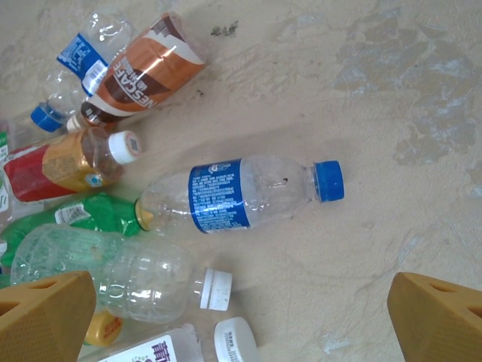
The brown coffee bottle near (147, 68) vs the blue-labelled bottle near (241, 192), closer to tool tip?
The blue-labelled bottle
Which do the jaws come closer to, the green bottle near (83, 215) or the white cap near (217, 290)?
The white cap
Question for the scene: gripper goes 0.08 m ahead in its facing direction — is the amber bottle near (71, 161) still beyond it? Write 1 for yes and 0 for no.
1
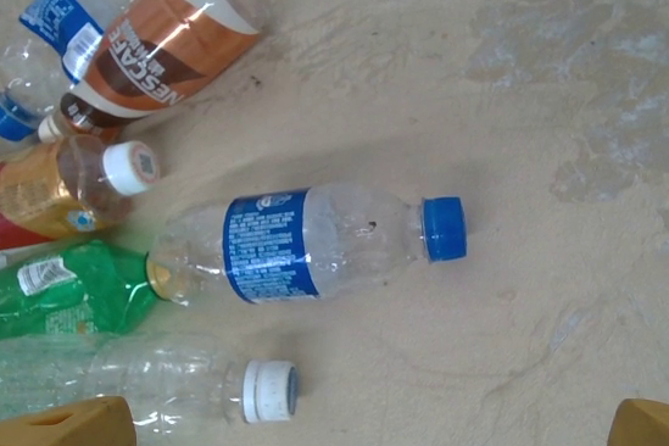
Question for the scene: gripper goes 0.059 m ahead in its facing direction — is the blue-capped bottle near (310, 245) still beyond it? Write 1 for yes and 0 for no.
1
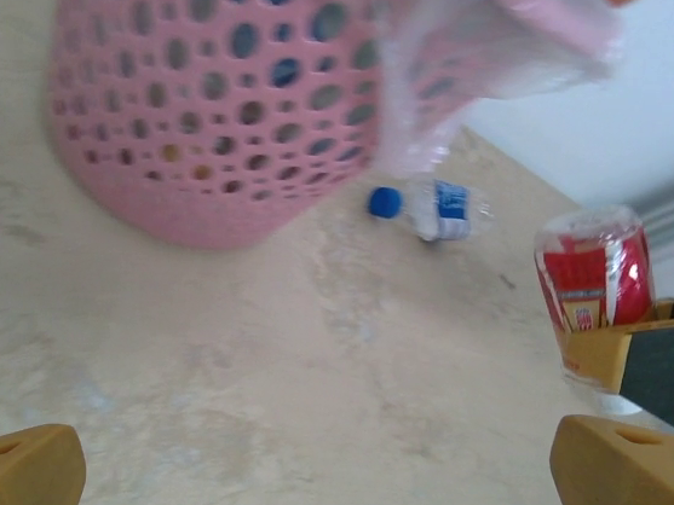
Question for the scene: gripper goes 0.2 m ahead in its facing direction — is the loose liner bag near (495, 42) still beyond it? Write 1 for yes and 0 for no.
0
